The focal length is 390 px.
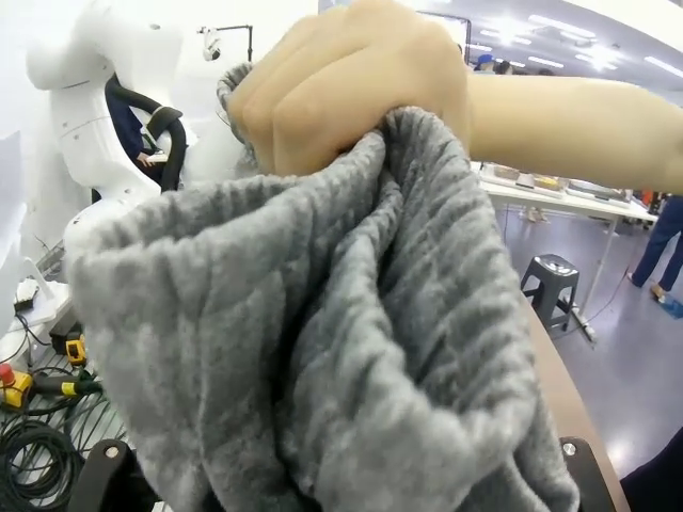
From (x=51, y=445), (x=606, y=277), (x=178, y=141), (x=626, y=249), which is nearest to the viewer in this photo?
(x=178, y=141)

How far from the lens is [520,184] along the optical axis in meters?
1.732

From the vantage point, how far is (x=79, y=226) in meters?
0.518

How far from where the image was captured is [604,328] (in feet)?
6.963

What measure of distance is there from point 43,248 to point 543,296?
3481 millimetres

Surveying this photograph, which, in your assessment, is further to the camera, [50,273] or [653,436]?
[50,273]

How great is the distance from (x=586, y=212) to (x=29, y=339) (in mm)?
2194

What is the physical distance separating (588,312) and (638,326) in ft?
1.402

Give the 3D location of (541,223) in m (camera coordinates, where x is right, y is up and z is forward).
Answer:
(2.122, 0.430, 3.711)

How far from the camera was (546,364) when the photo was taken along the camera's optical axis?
63.3 centimetres

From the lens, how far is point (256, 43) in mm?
2167

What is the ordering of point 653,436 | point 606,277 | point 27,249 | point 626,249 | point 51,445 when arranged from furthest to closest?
point 626,249 → point 606,277 → point 27,249 → point 653,436 → point 51,445

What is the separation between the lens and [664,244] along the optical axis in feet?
7.481

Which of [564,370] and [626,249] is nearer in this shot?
[564,370]

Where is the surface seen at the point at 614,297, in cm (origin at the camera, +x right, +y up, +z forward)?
(211.0, -25.7, 246.0)

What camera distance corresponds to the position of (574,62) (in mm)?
4291

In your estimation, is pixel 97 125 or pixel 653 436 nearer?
pixel 97 125

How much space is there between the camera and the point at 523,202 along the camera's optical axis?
161.5cm

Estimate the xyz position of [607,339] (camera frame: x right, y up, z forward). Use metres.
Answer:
(1.696, -0.484, 2.018)

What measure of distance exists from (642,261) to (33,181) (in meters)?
4.809

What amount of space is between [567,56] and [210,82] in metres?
4.936

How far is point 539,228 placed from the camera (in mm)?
3555

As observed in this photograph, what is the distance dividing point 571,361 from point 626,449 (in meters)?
0.655
